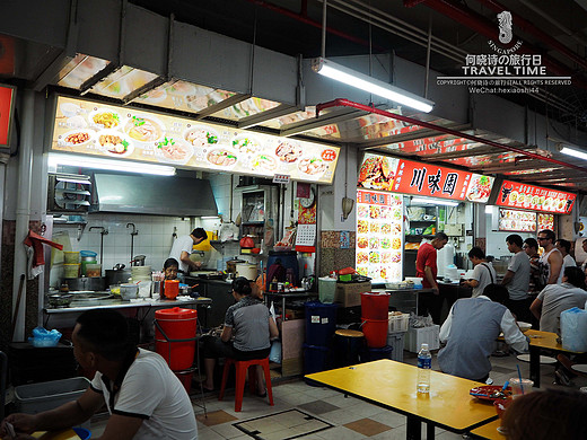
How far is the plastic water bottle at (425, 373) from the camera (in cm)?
312.1
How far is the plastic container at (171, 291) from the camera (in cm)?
602.0
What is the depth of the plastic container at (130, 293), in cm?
579.7
